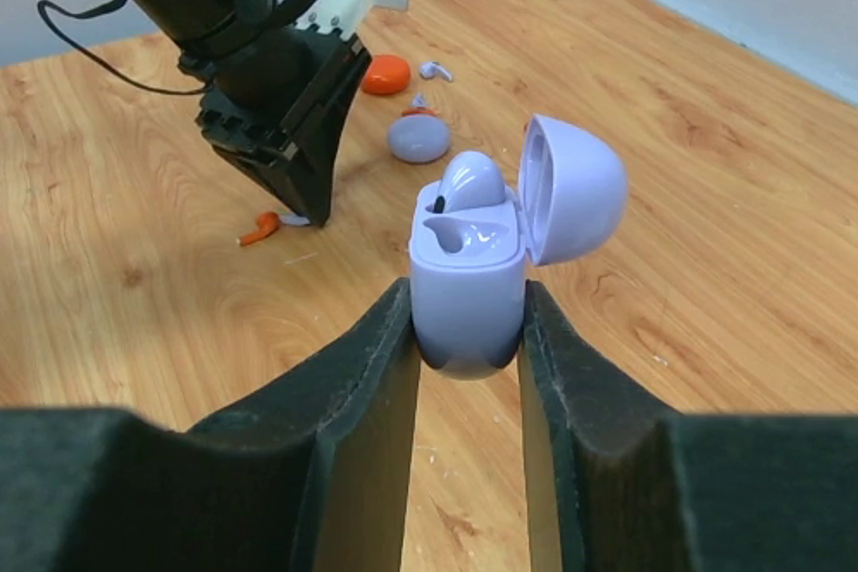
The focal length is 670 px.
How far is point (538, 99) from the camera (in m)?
0.60
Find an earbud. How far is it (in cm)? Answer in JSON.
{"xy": [472, 183], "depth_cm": 13.1}
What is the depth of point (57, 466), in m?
0.03
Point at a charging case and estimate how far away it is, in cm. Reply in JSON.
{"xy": [472, 255], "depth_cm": 11.2}
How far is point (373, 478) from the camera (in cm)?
8.8
